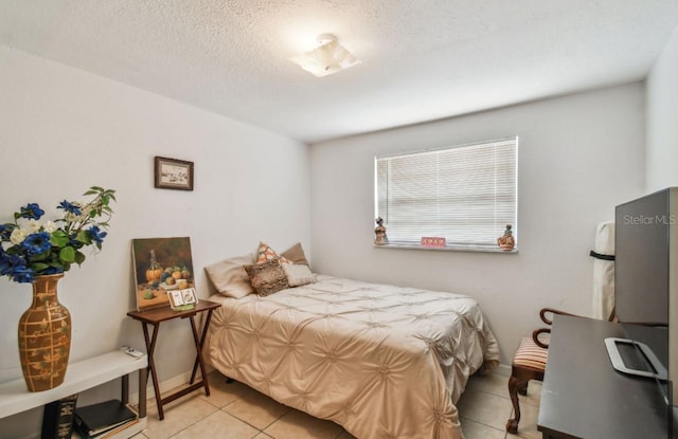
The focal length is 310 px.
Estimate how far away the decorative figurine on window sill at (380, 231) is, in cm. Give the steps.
Opposite edges: (380, 216), (380, 245)
Actual size ≈ 32.5 cm
Apparent size = 245 - 216 = 29 px
Depth = focal length * actual size / apparent size = 310 * 32.5 / 29 = 347.4 cm
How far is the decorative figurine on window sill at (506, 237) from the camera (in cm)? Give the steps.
Opposite edges: (507, 224), (507, 251)
Actual size ≈ 24.0 cm
Apparent size = 251 - 224 = 27 px
Depth = focal length * actual size / apparent size = 310 * 24.0 / 27 = 275.6 cm
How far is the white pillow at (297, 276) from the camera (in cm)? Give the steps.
Opposite edges: (285, 275), (315, 275)
Actual size ≈ 31.9 cm
Apparent size = 315 - 285 = 30 px
Depth = focal length * actual size / apparent size = 310 * 31.9 / 30 = 329.6 cm
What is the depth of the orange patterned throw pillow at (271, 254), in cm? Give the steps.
Opposite edges: (256, 262), (291, 261)
Actual size ≈ 37.2 cm
Apparent size = sqrt((291 - 256)^2 + (262 - 261)^2) = 35 px
Depth = focal length * actual size / apparent size = 310 * 37.2 / 35 = 329.5 cm
